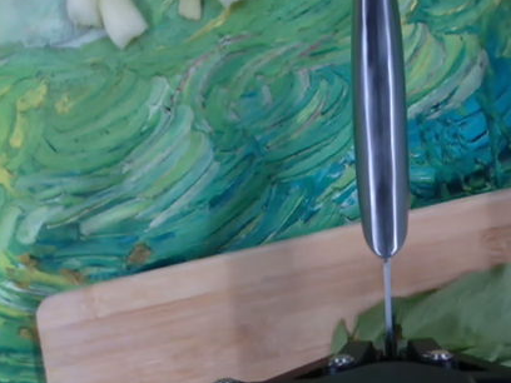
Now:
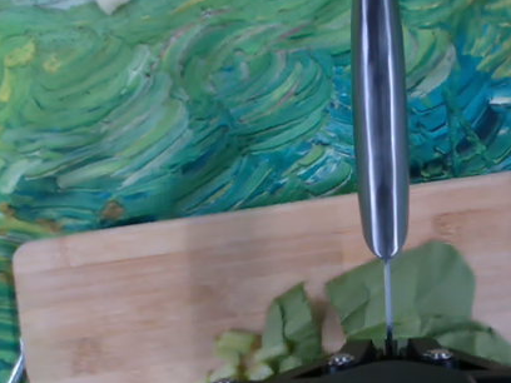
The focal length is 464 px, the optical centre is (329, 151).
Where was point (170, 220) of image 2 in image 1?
[200, 260]
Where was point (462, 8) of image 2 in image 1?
[490, 9]
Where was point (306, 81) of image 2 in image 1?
[332, 99]
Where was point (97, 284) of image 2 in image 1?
[127, 334]
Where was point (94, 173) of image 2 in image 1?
[117, 216]
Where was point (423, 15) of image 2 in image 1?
[449, 20]
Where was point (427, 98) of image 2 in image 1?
[462, 107]
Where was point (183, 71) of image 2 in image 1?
[204, 102]
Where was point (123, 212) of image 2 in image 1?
[151, 255]
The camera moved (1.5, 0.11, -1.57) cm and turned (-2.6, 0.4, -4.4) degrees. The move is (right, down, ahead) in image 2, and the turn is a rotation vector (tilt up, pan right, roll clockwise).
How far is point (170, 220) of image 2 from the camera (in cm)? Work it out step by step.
Match in image 1: (200, 260)
Lens distortion: too large to triangulate
Estimated depth: about 24.8 cm
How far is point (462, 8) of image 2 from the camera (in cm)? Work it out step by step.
Match in image 1: (490, 9)
Lens distortion: too large to triangulate
Estimated depth: about 25.2 cm
